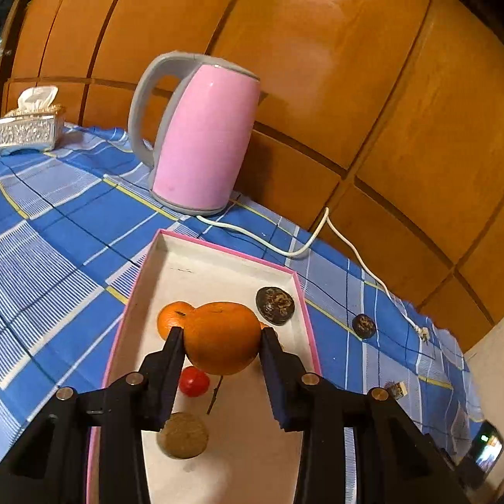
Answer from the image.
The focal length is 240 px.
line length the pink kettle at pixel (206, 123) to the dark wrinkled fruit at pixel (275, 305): 25 cm
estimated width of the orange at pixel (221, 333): 4 cm
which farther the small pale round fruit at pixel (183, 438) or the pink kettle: The pink kettle
